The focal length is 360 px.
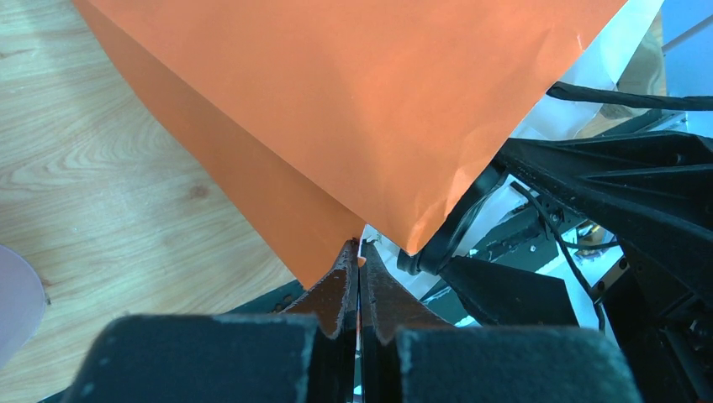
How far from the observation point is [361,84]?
0.12 m

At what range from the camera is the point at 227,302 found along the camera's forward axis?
34.4cm

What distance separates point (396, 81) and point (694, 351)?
0.524ft

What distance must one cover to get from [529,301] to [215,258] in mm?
265

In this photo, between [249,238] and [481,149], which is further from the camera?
[249,238]

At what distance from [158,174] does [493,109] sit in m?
0.28

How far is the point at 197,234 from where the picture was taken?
324mm

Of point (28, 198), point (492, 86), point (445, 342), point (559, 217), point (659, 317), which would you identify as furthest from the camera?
point (559, 217)

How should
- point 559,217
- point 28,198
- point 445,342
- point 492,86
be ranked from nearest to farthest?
point 445,342, point 492,86, point 28,198, point 559,217

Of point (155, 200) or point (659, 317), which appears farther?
point (155, 200)

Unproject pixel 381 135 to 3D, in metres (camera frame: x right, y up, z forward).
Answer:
(0.006, 0.023, 0.122)

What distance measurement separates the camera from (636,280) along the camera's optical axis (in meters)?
0.18

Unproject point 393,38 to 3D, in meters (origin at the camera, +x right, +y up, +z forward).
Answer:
(0.011, 0.057, 0.123)

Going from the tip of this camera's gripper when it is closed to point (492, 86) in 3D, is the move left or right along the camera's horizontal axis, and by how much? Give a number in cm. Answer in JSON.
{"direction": "right", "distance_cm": 4.5}

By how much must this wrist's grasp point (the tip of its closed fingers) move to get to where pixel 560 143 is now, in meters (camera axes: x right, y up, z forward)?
(0.088, 0.045, 0.008)

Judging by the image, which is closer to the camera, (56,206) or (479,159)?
(479,159)

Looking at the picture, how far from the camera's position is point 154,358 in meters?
0.03

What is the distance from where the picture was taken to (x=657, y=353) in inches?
5.79

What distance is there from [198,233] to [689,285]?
0.33 m

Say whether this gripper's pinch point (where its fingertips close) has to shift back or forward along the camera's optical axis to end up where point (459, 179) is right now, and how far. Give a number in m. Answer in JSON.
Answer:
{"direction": "back", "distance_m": 0.028}

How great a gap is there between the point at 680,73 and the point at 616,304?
0.66 m

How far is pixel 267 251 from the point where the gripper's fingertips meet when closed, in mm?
227

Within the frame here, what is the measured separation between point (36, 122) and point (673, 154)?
39.1 centimetres

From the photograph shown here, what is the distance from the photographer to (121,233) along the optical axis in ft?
0.98

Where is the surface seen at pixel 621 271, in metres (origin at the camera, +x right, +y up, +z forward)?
(0.132, -0.034, 0.184)

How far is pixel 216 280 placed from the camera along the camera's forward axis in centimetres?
33.7

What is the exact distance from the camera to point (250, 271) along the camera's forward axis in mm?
349
